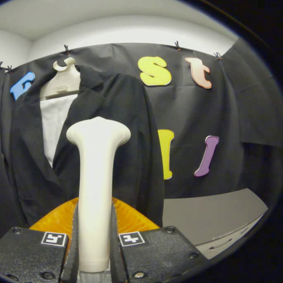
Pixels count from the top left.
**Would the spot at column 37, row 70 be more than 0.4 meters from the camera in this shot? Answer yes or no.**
Yes

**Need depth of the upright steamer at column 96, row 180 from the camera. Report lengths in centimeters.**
11.1 centimeters

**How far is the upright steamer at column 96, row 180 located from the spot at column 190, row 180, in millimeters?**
807 millimeters

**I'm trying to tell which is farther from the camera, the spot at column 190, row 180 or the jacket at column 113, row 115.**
The spot at column 190, row 180

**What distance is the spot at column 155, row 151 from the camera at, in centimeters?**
29.8 centimeters

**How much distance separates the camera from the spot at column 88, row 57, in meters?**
0.671 meters

